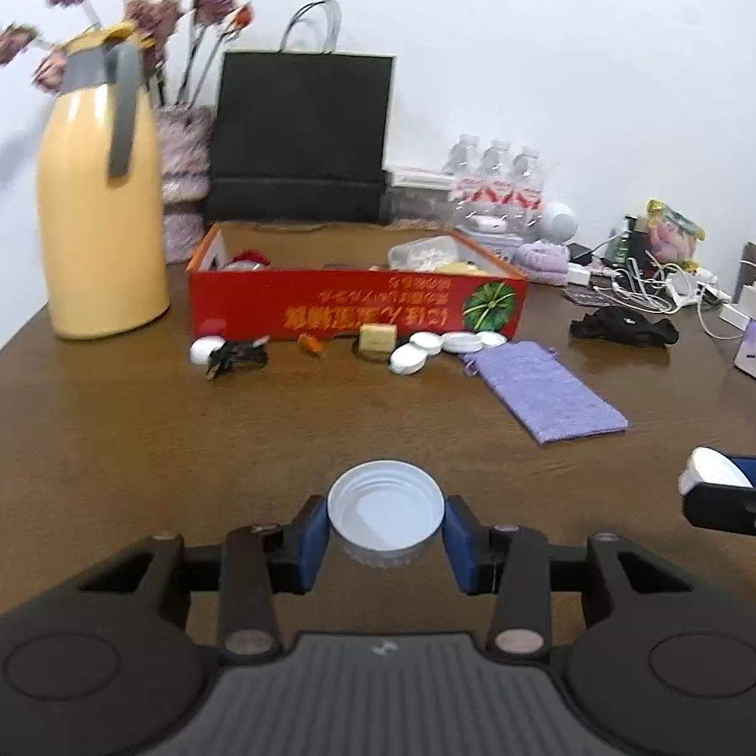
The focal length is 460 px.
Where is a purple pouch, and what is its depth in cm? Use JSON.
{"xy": [551, 402], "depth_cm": 36.4}
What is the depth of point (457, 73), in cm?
64.7
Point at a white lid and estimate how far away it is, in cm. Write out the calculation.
Pixel: (386, 506)
Endpoints: (327, 506), (444, 506)
Apparent span = 444 - 327 = 117 px
True span ≈ 3.5 cm
Distance from the camera = focal length × true span / apparent span = 460 × 3.5 / 117 = 13.8 cm
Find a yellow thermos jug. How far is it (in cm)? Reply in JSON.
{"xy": [98, 157], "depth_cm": 30.4}
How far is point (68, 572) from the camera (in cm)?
18.0
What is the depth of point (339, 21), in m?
0.563
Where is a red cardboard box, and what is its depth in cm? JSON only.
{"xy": [318, 288], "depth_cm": 39.7}
